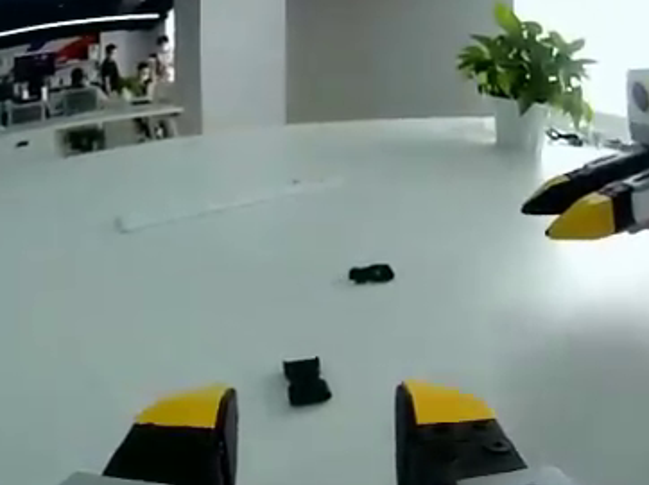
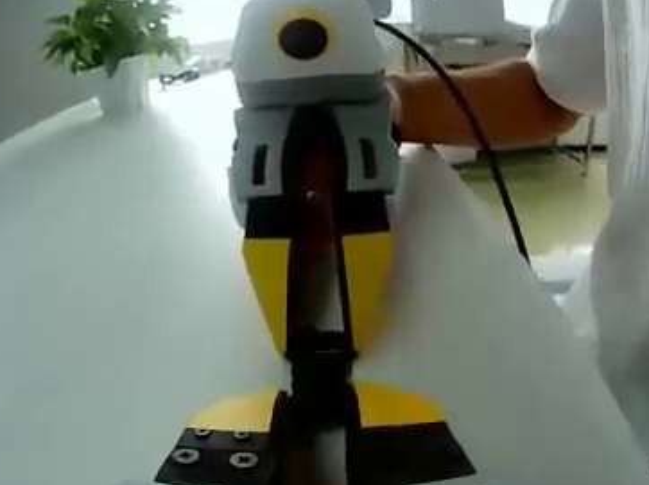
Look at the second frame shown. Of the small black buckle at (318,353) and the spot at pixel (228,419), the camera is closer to the spot at pixel (228,419).
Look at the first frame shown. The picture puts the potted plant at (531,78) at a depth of 700 mm.
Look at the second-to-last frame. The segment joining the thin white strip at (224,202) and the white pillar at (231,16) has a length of 2212 mm.
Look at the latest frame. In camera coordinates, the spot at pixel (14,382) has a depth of 134 mm.
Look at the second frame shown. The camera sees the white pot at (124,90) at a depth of 718 mm.
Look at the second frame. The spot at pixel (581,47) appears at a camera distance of 236 mm.
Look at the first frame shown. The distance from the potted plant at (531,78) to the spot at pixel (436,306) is 720 mm.
